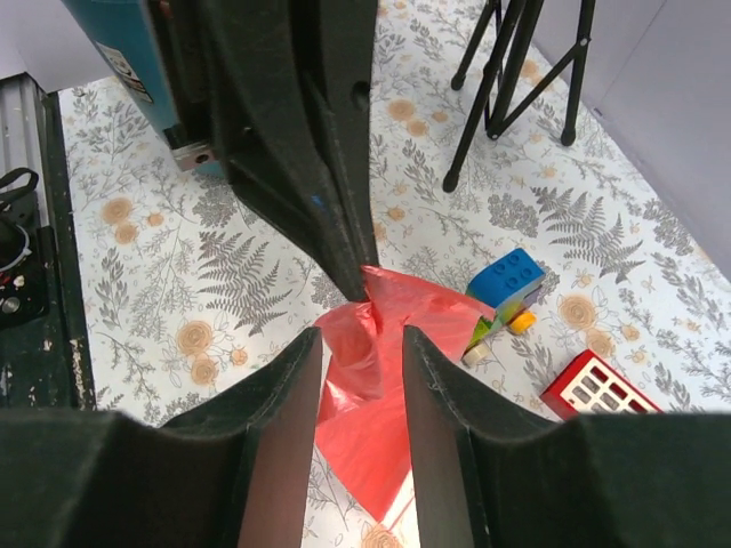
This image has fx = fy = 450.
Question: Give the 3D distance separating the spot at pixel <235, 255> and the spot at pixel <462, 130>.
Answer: 34.5 cm

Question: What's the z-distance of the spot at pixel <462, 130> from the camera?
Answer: 61.4 cm

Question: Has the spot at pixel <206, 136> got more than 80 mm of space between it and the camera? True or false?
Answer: true

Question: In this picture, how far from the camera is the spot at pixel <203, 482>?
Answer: 5.1 cm

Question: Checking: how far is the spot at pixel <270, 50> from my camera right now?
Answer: 12.5 cm

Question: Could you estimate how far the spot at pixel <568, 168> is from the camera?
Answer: 58.2 cm

